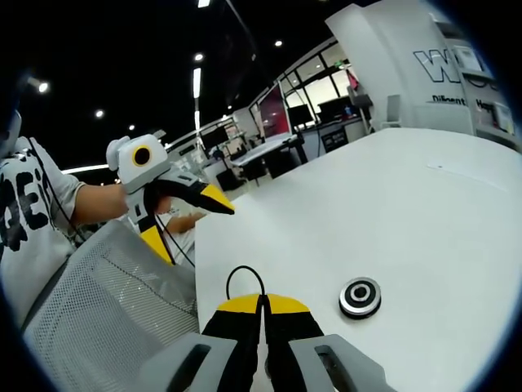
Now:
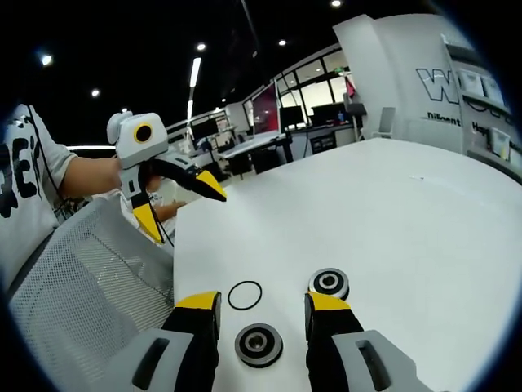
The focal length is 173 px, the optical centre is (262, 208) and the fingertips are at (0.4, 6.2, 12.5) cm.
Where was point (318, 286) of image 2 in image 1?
[349, 298]
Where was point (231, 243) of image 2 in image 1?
[251, 255]
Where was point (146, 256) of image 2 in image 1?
[165, 274]
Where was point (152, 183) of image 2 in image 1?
[161, 202]
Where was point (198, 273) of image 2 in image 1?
[221, 288]
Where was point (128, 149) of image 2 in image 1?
[129, 174]
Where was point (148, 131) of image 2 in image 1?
[147, 154]
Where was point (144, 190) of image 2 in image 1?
[152, 212]
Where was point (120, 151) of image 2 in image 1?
[122, 177]
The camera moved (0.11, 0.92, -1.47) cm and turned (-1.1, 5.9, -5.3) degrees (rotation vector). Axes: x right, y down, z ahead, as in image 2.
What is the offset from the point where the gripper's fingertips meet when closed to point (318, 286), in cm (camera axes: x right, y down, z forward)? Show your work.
Same point in image 1: (349, 298)
Lens distortion: too large to triangulate
Depth by eye ~ 15.3 cm
Right of the camera ~ 5.5 cm
Down from the camera ~ 7.7 cm
From the fingertips = (right, down, depth) - fingertips = (5.5, 7.7, 15.3) - (0.4, 6.2, 12.5) = (5.1, 1.5, 2.8) cm
Is that point where the fingertips would close? no
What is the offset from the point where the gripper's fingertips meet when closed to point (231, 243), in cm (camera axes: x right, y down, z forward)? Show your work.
Same point in image 1: (251, 255)
Lens distortion: small
With the camera's turn undone = (251, 255) rotated by (1.1, -5.9, 5.3) degrees = (229, 250)
Disparity in y = 250 - 243 = 7 px, too small to triangulate
Depth by eye ~ 28.9 cm
Right of the camera ~ -5.4 cm
Down from the camera ~ 6.0 cm
From the fingertips = (right, down, depth) - fingertips = (-5.4, 6.0, 28.9) - (0.4, 6.2, 12.5) = (-5.8, -0.2, 16.4) cm
Is that point where the fingertips would close? no
